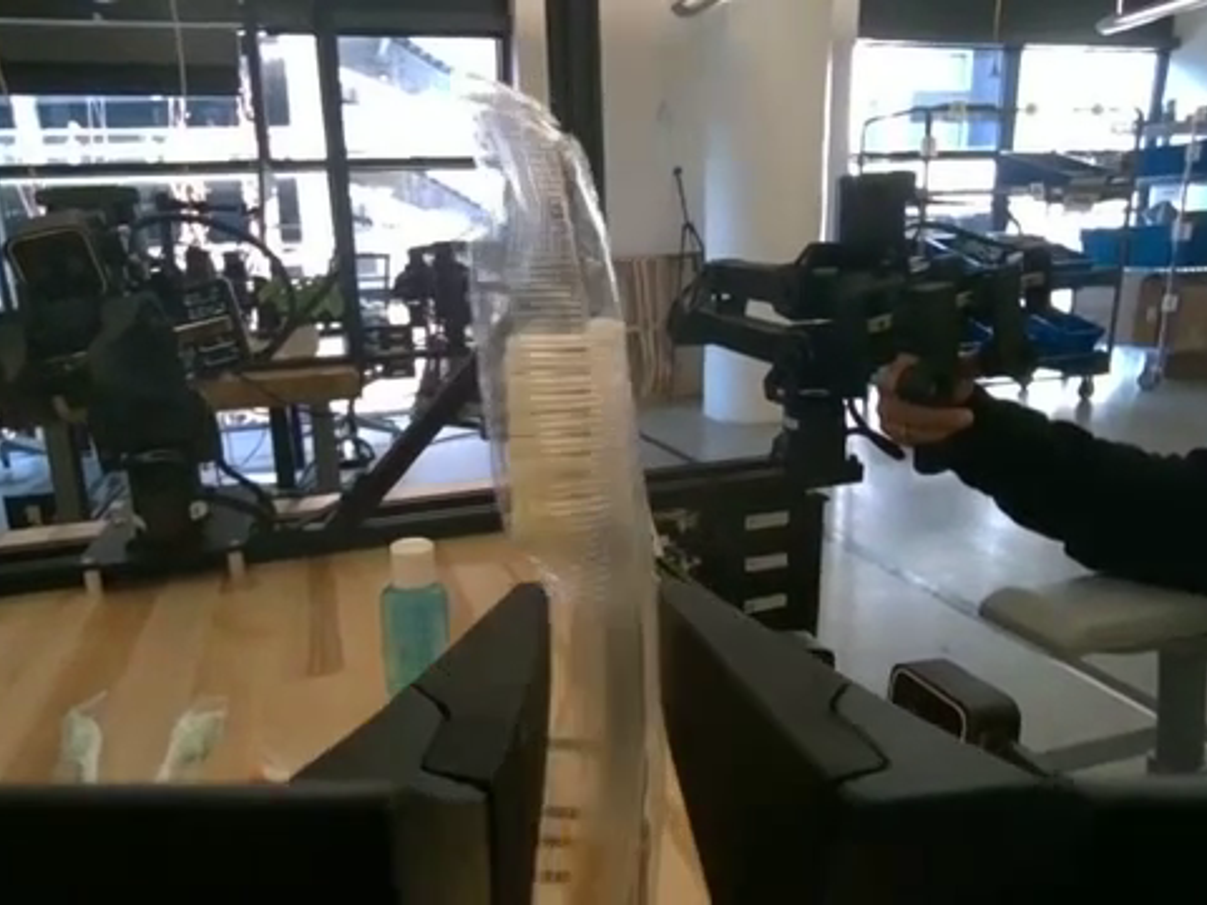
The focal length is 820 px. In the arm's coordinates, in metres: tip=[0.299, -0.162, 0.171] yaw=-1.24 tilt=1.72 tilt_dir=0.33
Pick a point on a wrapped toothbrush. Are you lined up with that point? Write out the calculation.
Wrapped toothbrush: pixel (569, 478)
Going straight down, the gripper lands at: (611, 602)
Offset right in the picture ≈ -0.005 m
Offset up in the picture ≈ 0.001 m
Picture right, in the arm's axes = (cos(yaw), sin(yaw)) = (cos(-1.24), sin(-1.24)) = (0.325, -0.946)
Picture up, in the arm's axes = (-sin(yaw), cos(yaw)) = (0.946, 0.325)
Move = offset right · picture right + offset up · picture up = -0.005 · (0.325, -0.946) + 0.001 · (0.946, 0.325) = (-0.001, 0.005) m
Target = tip + move = (0.299, -0.162) + (-0.001, 0.005) = (0.298, -0.157) m
Distance to move = √((-0.001)² + 0.005²) = 0.005 m
Lined up (within 0.02 m)? 0.005 < 0.02, so yes
